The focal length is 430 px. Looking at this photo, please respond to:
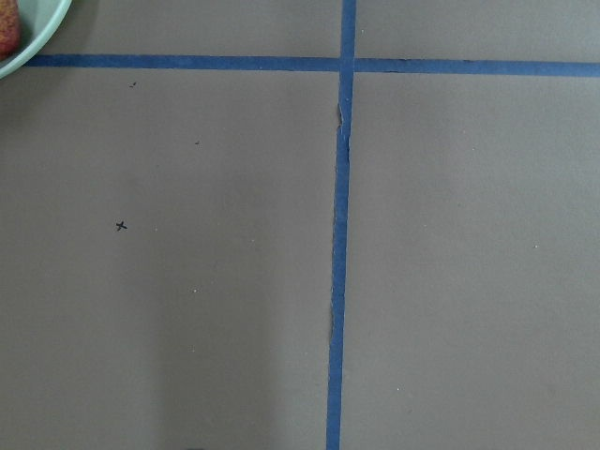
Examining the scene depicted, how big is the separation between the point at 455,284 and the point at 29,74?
0.36 meters

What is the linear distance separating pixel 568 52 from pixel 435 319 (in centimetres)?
21.9

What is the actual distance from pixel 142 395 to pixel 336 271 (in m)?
0.18

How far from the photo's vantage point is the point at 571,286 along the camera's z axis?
32.1cm

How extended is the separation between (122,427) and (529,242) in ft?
1.11

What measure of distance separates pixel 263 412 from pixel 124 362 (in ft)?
0.37

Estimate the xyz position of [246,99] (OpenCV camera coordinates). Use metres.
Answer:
(-0.041, -0.093, 0.325)

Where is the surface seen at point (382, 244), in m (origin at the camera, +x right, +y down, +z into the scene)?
(0.061, 0.015, 0.324)

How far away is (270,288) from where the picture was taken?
12.92 inches

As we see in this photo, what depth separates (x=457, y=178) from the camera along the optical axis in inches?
12.64

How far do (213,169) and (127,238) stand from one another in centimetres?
8.5

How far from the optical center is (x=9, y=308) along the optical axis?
0.34 m

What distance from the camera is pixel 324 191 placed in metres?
0.33

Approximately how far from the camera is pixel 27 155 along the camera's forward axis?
0.33 meters

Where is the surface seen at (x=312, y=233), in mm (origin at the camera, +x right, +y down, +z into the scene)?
(9, 8, 326)

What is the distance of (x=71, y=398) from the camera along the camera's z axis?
33.6 centimetres

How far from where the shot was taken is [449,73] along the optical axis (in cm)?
31.9

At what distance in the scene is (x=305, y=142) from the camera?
1.064 ft
